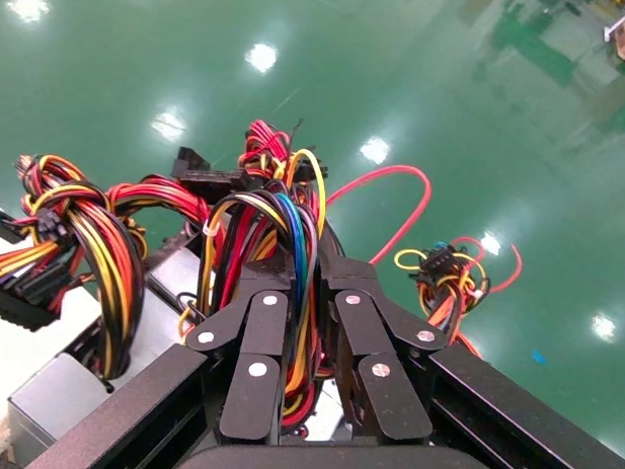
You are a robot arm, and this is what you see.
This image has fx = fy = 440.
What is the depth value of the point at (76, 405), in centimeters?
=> 18.0 centimeters
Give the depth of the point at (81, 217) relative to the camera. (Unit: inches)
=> 8.3 inches
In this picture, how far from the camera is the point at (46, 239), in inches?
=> 7.9 inches
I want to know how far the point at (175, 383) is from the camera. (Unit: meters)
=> 0.084 meters
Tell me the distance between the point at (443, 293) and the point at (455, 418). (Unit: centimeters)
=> 19.1 centimeters
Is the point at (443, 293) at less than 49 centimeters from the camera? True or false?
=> true
